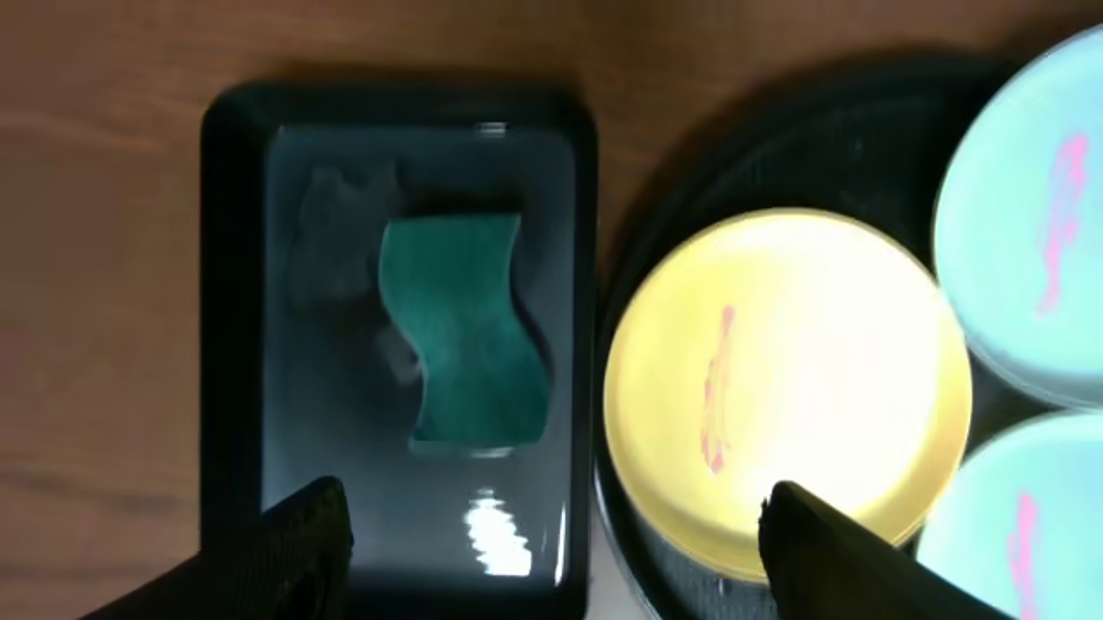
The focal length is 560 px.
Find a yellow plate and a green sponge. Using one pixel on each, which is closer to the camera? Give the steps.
Yellow plate: at (786, 372), depth ≈ 29.8 cm
Green sponge: at (445, 252), depth ≈ 27.0 cm
Depths: 27.0 < 29.8
Closer to the camera: green sponge
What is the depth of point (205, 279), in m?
0.263
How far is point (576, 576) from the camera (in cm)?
30.0
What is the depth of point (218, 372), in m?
0.272
